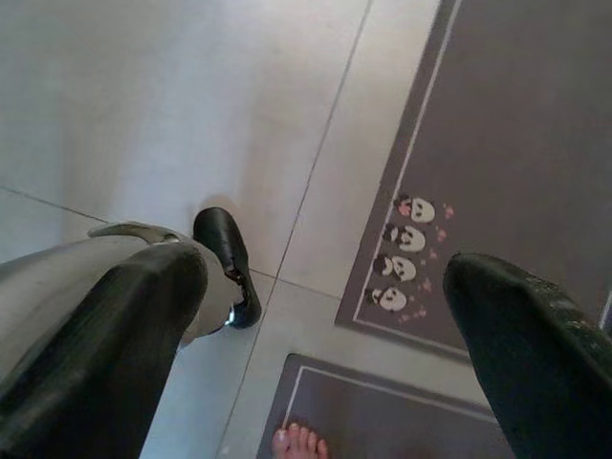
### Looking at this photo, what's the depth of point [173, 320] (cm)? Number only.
8.6

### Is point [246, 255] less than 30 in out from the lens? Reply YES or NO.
YES

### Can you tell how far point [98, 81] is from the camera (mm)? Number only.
571

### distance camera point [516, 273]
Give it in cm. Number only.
7.8

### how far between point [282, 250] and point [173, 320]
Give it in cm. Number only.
52.4

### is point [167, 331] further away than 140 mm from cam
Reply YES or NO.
NO

